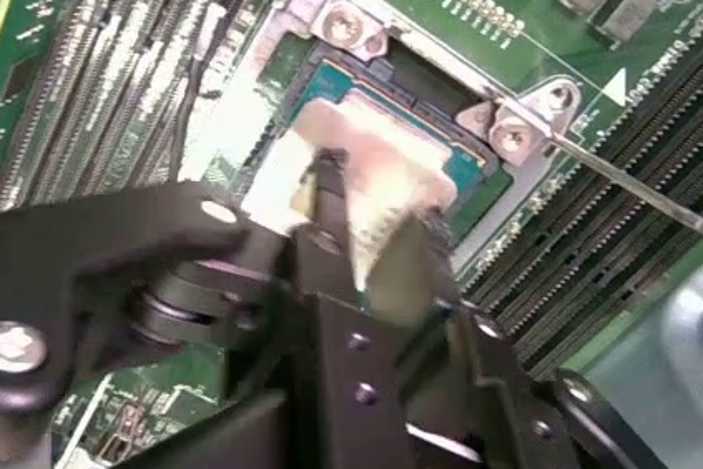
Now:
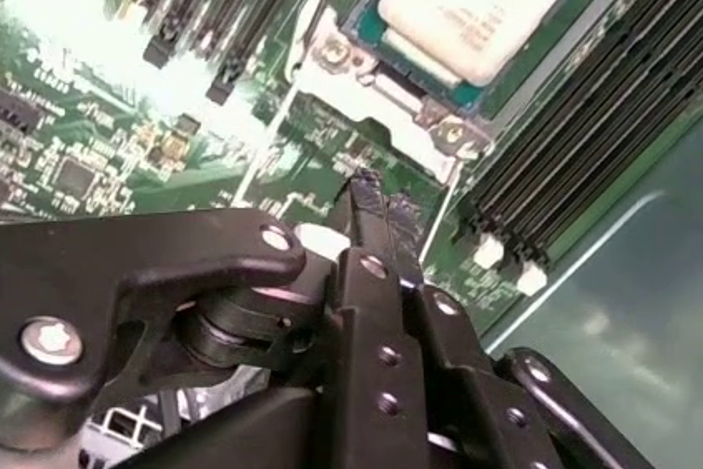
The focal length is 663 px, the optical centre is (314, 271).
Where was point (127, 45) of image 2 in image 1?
out of view
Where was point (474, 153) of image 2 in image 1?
hidden
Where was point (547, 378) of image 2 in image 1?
on the gripper
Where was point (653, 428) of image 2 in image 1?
out of view
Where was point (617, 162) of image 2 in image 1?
[547, 359]
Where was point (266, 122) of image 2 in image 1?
hidden
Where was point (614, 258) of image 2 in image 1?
hidden
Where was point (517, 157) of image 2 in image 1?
hidden
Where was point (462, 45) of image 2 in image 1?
hidden
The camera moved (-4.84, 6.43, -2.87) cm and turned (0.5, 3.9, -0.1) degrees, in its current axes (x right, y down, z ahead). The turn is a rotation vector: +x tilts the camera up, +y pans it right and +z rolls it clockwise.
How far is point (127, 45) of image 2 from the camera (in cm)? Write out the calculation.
In image 1: out of view, so can't triangulate
Depth by eye ≈ 20.4 cm
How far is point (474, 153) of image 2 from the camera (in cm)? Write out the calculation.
In image 1: hidden, so can't triangulate
Depth by eye ≈ 21.8 cm
